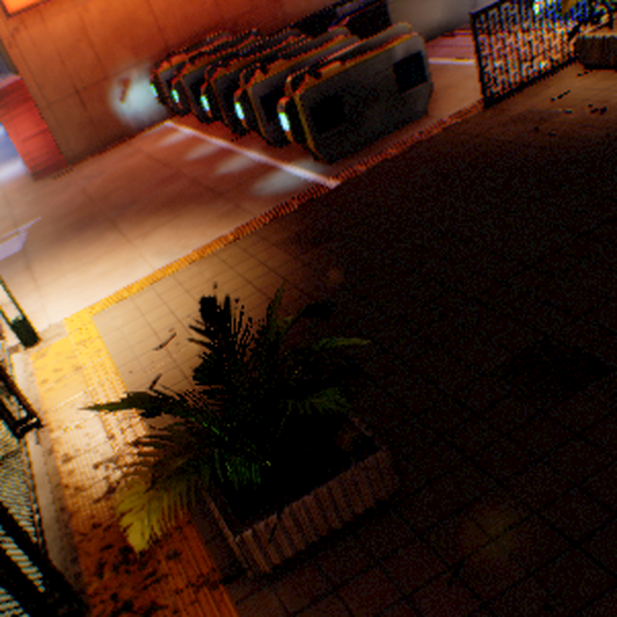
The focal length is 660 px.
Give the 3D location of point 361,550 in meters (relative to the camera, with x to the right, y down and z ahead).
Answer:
(0.31, 1.45, 3.78)

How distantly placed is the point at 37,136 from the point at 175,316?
997 cm

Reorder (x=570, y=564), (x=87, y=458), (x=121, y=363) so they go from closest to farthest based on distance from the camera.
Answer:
(x=570, y=564) < (x=87, y=458) < (x=121, y=363)

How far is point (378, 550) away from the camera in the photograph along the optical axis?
3.74m

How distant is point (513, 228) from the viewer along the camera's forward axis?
21.2 ft

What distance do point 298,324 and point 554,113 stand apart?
4562 mm

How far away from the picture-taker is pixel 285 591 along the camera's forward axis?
3.67m

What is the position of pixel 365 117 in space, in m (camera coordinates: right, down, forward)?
(0.75, -2.58, 9.58)

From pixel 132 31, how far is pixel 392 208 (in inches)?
400

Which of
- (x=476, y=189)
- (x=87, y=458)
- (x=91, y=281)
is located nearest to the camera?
(x=87, y=458)

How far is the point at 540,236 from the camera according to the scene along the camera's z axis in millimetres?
6189

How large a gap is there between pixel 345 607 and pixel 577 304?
2.99 meters

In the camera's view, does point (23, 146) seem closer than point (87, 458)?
No

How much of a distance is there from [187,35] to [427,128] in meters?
8.42

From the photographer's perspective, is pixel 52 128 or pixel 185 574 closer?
pixel 185 574

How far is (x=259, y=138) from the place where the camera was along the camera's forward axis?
39.4 feet

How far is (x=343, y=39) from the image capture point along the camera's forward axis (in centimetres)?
1095

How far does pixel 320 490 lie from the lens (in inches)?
146

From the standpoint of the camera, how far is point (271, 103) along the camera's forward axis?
35.2 feet

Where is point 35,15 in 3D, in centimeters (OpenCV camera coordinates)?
(-578, -605, 1416)

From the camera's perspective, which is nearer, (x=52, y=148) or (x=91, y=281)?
(x=91, y=281)

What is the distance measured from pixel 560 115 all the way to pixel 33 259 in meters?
7.88

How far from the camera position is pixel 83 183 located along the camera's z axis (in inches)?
538
